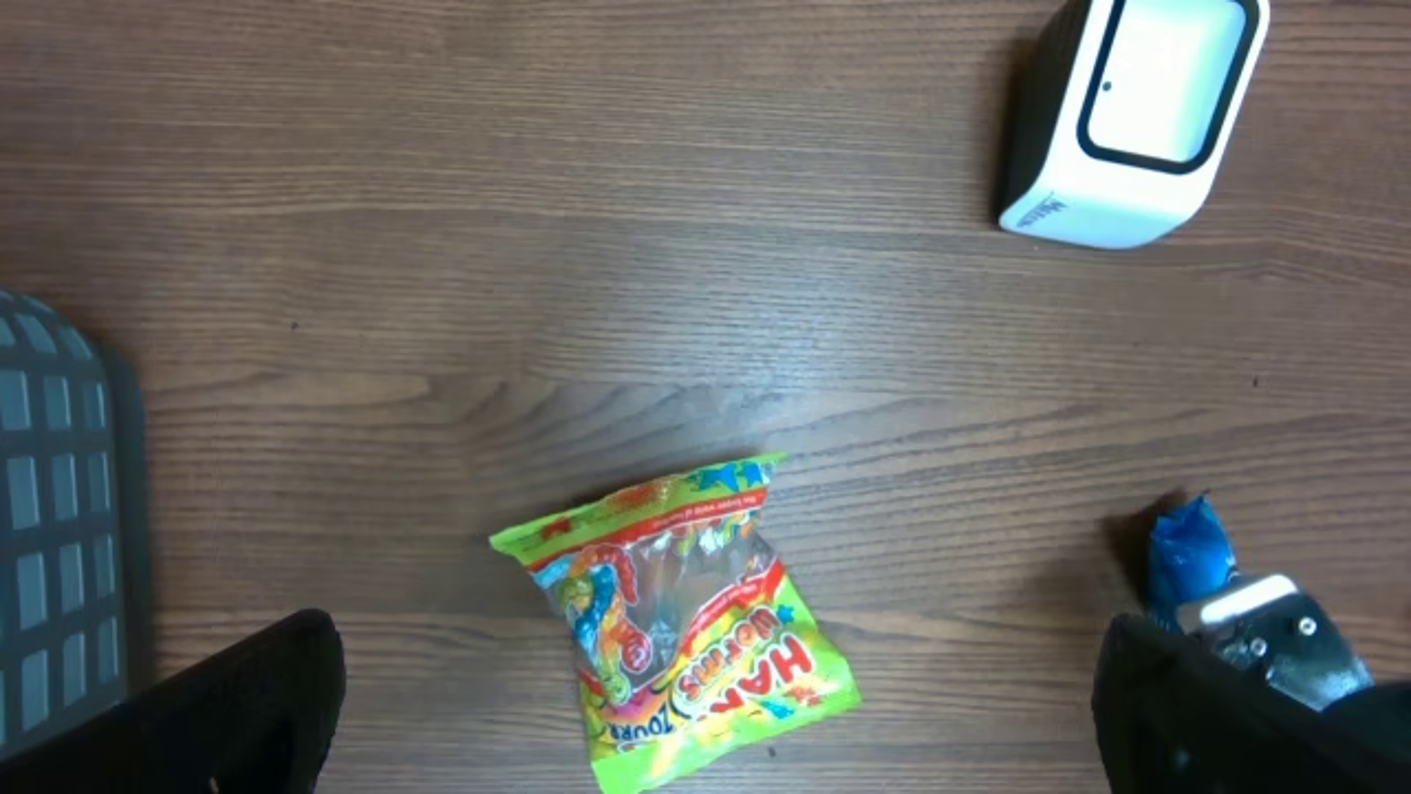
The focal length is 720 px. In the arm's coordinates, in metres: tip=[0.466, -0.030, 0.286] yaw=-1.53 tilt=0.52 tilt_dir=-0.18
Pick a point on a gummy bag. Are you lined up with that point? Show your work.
Gummy bag: at (708, 662)
Spot straight below the gripper: (640, 495)
Gap right in the picture ≈ 0.036 m
Gap up in the picture ≈ -0.084 m
Picture right, in the arm's axes = (cos(yaw), sin(yaw)) = (cos(-1.53), sin(-1.53)) = (0.041, -0.999)
Picture up, in the arm's axes = (-sin(yaw), cos(yaw)) = (0.999, 0.041)
Move = gap right · picture right + gap up · picture up = 0.036 · (0.041, -0.999) + (-0.084) · (0.999, 0.041) = (-0.082, -0.039) m
Target = tip + move = (0.466, -0.030) + (-0.082, -0.039) = (0.384, -0.069) m
Length of the move = √((-0.082)² + (-0.039)²) = 0.091 m
Lined up (within 0.02 m)? 0.091 ≥ 0.02, so no
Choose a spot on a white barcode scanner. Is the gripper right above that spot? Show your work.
White barcode scanner: at (1138, 69)
Spot straight below the gripper: (640, 495)
Gap right in the picture ≈ 0.231 m
Gap up in the picture ≈ 0.206 m
Picture right, in the arm's axes = (cos(yaw), sin(yaw)) = (cos(-1.53), sin(-1.53)) = (0.041, -0.999)
Picture up, in the arm's axes = (-sin(yaw), cos(yaw)) = (0.999, 0.041)
Move = gap right · picture right + gap up · picture up = 0.231 · (0.041, -0.999) + 0.206 · (0.999, 0.041) = (0.215, -0.222) m
Target = tip + move = (0.466, -0.030) + (0.215, -0.222) = (0.681, -0.252) m
Length of the move = √(0.215² + (-0.222)²) = 0.309 m
Lined up (within 0.02 m)? 0.309 ≥ 0.02, so no
